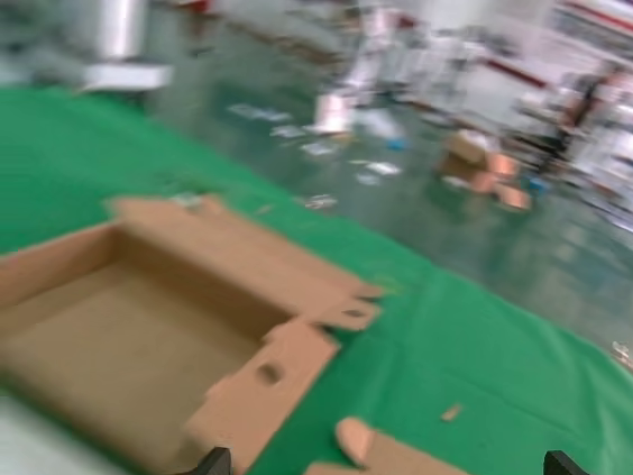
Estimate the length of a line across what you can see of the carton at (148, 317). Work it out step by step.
Physical size ≈ 26.9 cm
Opposite edges: (26, 250), (299, 400)
Size in pixels = √((299 − 26)² + (400 − 250)²) = 311 px
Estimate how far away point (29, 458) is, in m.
0.280
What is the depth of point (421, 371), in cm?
52.0
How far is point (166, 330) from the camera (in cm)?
42.5
